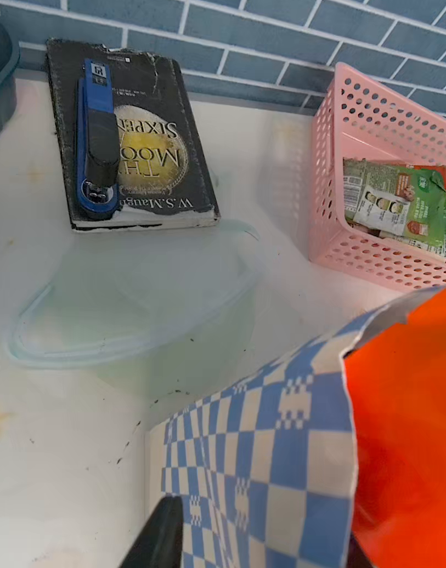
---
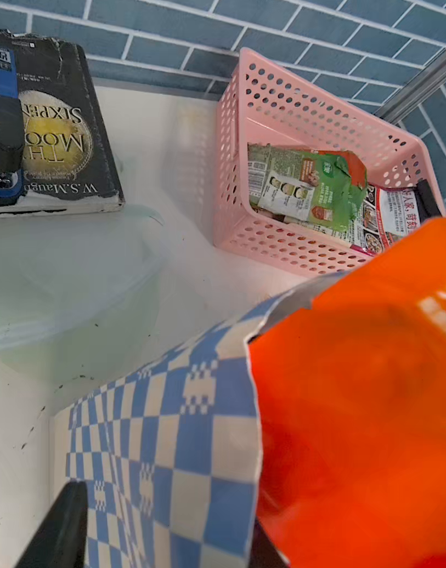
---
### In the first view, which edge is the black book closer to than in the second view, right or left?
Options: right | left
right

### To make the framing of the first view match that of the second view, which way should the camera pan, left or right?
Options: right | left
right

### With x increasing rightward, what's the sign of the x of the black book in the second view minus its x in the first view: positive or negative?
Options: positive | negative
negative

